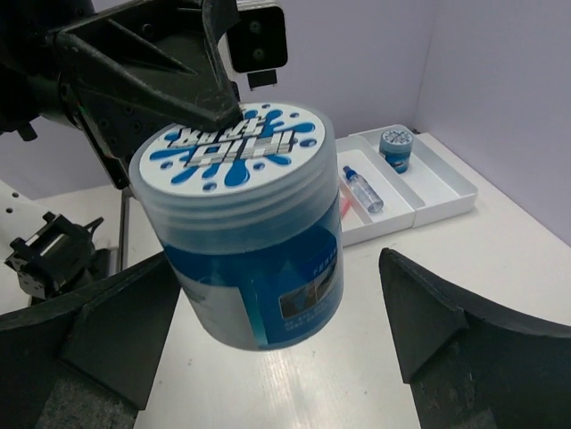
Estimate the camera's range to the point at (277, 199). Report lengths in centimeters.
9.0 cm.
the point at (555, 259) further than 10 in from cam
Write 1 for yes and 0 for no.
1
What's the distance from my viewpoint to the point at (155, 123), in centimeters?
18.5 cm.
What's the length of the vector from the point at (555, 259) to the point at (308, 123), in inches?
23.8 in.
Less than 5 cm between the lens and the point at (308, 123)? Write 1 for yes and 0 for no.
0
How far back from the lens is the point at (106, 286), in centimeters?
9.9 cm.
